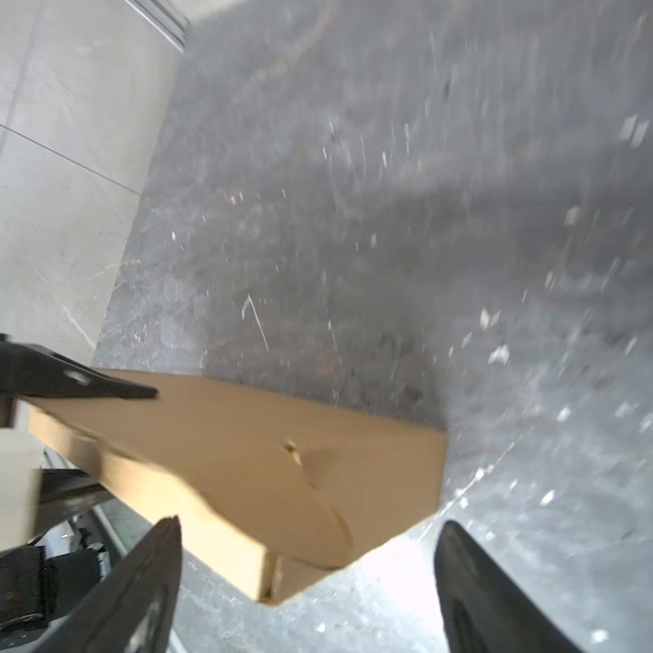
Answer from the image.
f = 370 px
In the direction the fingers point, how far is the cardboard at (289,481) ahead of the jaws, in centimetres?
2.3 cm

